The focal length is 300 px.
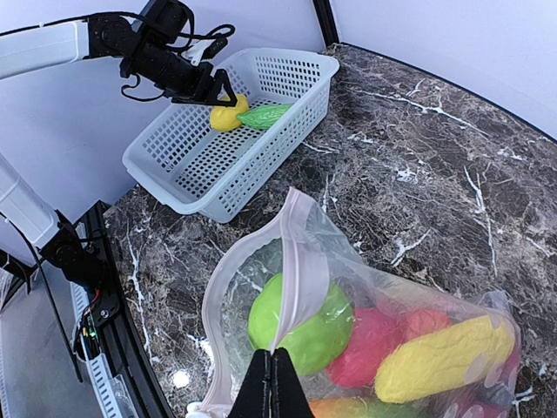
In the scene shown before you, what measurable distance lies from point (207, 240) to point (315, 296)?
1.158 ft

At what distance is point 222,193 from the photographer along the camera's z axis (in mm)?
372

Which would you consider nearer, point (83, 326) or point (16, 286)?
point (83, 326)

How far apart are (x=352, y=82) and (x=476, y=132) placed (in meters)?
0.27

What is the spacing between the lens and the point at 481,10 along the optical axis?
12.92 inches

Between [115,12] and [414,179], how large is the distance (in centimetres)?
47.4

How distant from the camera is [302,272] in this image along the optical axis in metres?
0.12

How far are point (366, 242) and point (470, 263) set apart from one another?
0.14m

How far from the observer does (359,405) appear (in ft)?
0.63

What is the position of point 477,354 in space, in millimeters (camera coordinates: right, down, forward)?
(158, 111, 171)

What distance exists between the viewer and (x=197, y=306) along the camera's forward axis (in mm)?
394

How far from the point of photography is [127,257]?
1.614ft

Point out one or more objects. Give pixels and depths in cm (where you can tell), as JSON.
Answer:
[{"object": "pale pink zipper", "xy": [300, 271], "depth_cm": 12.2}, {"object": "green fruit", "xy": [301, 328]}]

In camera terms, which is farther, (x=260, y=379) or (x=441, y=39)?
(x=441, y=39)

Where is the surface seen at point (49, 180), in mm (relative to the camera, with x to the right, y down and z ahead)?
(-484, -63, 526)

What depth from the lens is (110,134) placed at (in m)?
0.56

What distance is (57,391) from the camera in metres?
0.37
